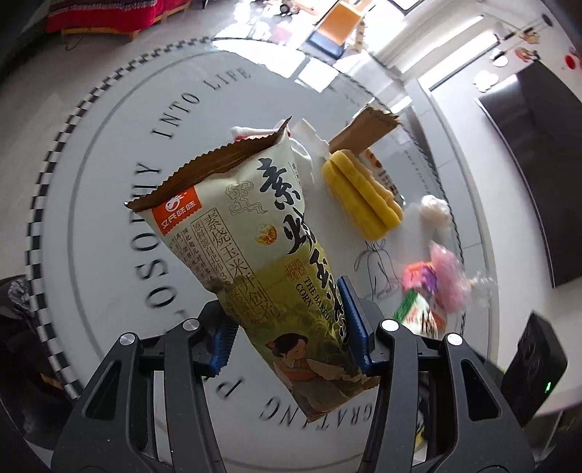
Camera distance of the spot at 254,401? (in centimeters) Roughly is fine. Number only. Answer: 14
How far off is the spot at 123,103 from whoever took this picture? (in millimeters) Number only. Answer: 148
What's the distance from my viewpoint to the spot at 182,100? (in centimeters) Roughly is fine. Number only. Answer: 18
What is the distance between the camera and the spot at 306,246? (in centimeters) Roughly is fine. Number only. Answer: 7
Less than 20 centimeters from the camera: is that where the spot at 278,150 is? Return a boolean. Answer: True
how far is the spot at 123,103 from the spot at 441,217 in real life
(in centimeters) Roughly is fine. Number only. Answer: 50
